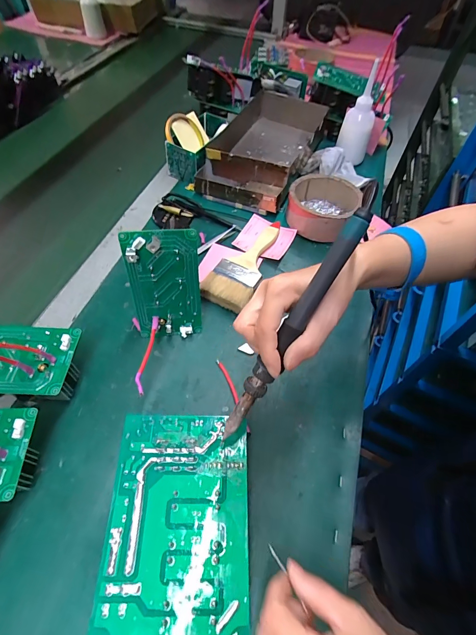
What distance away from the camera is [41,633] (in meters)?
0.268

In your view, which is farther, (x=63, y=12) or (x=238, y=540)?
(x=63, y=12)

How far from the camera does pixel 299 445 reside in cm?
36.0

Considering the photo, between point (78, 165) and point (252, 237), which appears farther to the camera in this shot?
point (78, 165)

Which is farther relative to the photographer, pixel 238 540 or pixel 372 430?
pixel 372 430

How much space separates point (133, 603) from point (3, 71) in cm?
96.3

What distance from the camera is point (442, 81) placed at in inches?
44.15

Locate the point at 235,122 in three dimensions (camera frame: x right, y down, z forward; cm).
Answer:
(-0.5, -43.2, 71.1)

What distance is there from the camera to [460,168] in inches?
30.51

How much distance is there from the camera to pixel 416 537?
49.4cm

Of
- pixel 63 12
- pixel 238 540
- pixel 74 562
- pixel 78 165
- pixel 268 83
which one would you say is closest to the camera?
pixel 238 540

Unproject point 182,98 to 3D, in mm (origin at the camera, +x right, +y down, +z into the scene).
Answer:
(-121, -479, 705)

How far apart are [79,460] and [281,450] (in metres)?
0.217

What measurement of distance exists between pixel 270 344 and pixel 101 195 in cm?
60.7

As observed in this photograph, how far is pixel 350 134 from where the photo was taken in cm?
68.3

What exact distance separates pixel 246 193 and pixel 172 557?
1.665 ft

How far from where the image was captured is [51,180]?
63.8 centimetres

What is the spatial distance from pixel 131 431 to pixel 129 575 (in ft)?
0.355

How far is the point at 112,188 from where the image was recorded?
66.9 cm

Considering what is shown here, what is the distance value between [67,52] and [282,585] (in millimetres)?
1475

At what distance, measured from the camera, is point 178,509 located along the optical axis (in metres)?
0.272

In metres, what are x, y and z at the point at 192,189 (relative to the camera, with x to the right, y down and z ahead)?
(-0.085, -0.240, 0.603)

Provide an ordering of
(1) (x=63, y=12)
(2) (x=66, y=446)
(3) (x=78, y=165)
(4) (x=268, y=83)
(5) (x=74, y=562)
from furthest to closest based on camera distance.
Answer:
(1) (x=63, y=12) → (4) (x=268, y=83) → (3) (x=78, y=165) → (2) (x=66, y=446) → (5) (x=74, y=562)
